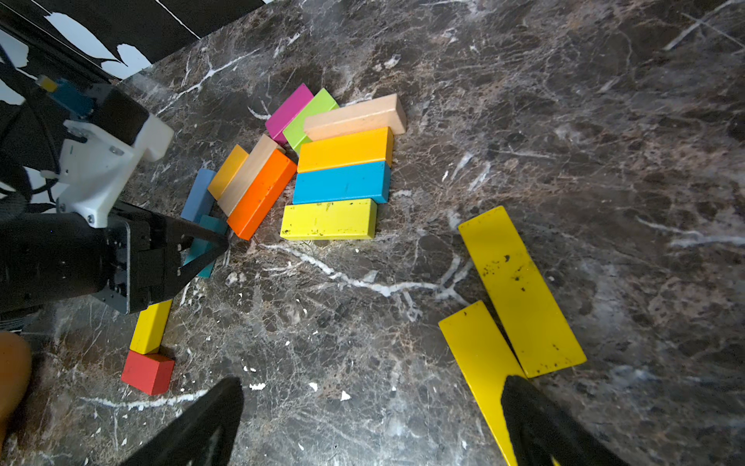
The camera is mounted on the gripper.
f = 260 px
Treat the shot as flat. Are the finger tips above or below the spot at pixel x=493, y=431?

above

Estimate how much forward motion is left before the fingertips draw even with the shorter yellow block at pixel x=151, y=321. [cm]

15.3 centimeters

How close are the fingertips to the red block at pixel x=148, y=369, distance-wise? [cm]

29.0 centimeters

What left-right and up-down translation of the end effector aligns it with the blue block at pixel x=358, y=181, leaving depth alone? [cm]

1.0 centimeters to the left; 3.0 centimeters up

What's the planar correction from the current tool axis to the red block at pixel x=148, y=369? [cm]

22.5 centimeters to the left; 14.1 centimeters down

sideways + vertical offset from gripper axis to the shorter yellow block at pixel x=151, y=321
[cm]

23.8 centimeters to the left; 11.4 centimeters down

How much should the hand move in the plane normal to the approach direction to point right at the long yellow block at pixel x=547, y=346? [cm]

9.5 centimeters to the right; 2.3 centimeters down

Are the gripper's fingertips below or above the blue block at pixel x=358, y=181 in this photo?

below

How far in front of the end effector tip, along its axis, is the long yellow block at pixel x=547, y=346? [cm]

4.0 centimeters

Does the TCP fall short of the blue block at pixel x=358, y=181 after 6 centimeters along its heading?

yes

